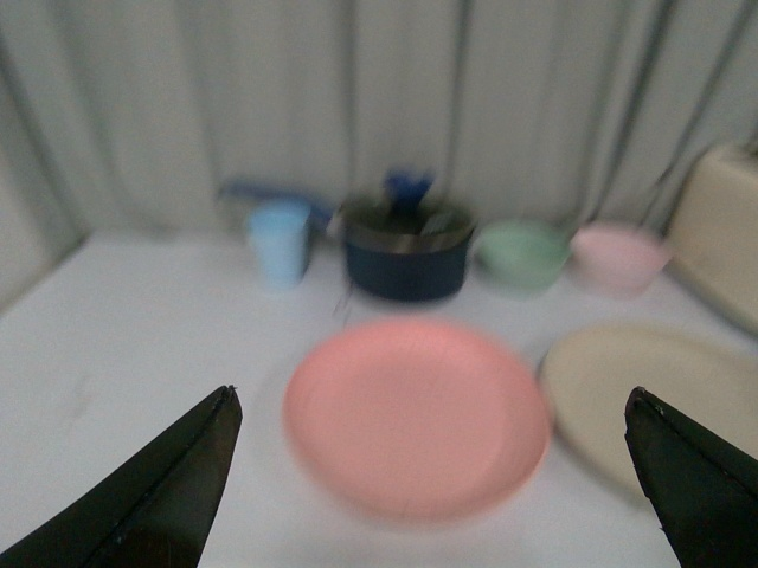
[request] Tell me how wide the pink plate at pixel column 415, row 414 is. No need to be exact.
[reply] 221mm.
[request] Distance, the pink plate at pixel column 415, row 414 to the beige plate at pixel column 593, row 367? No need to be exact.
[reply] 193mm.
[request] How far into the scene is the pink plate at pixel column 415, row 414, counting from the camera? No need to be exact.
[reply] 431mm.
